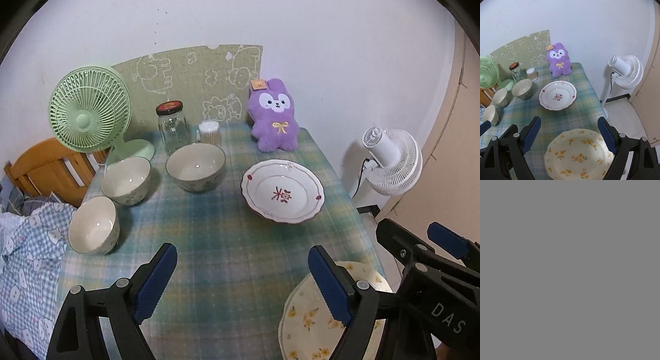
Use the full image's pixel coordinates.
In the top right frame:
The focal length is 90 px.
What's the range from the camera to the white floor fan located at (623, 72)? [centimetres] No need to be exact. 52cm.
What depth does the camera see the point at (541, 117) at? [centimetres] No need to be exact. 34cm.
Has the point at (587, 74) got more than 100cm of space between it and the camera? No.
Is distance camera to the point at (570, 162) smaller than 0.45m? Yes.
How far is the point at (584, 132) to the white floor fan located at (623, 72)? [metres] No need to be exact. 0.52m.
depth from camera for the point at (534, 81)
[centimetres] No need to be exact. 51cm.
